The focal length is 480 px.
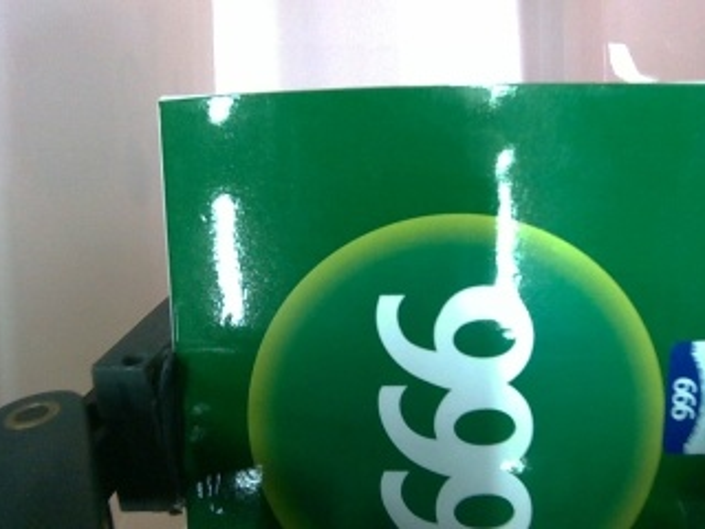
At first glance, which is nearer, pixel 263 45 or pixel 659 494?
pixel 659 494

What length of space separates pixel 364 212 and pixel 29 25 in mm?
208

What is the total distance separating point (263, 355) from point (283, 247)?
1.6cm

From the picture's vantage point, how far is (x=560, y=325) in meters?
0.065

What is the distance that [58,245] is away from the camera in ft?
0.668

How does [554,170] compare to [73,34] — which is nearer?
[554,170]

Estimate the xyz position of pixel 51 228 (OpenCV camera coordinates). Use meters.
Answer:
(-0.122, -0.015, 0.203)

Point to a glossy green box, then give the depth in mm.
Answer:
(448,307), 66 mm

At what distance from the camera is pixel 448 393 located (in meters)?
0.067

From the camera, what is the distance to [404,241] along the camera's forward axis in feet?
0.216

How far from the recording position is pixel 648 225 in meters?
0.063

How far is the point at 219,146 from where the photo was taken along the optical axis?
6.8 centimetres

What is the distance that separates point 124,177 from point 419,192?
6.77 inches

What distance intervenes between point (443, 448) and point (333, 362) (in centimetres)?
2.0

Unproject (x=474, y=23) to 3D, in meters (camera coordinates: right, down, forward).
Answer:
(0.051, -0.100, 0.195)

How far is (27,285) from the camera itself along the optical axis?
20.5 centimetres

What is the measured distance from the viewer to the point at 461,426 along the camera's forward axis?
0.222 ft
